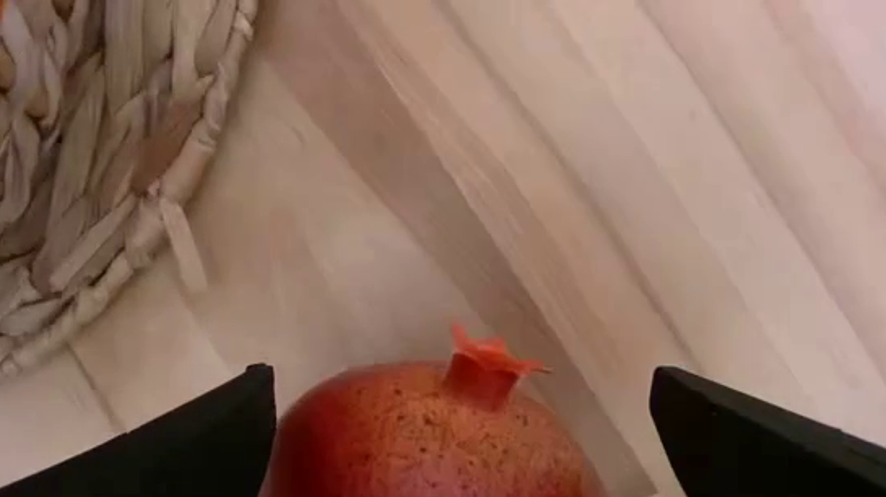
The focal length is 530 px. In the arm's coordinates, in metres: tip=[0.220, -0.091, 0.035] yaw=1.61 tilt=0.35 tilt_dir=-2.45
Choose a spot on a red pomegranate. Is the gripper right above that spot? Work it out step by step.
Red pomegranate: at (443, 478)
Where the gripper would land: (471, 384)
Offset right in the image ≈ -0.002 m
Offset up in the image ≈ -0.011 m
Image right, in the arm's axes = (cos(yaw), sin(yaw)) = (cos(1.61), sin(1.61)) = (-0.039, 0.999)
Image up, in the arm's axes = (-sin(yaw), cos(yaw)) = (-0.999, -0.039)
Move = offset right × image right + offset up × image up = -0.002 × (-0.039, 0.999) + (-0.011) × (-0.999, -0.039) = (0.011, -0.002) m
Goal = tip + move = (0.220, -0.091) + (0.011, -0.002) = (0.231, -0.093) m
Length of the move = √(0.011² + (-0.002)²) = 0.011 m
Lined up (within 0.02 m)? 0.011 < 0.02, so yes
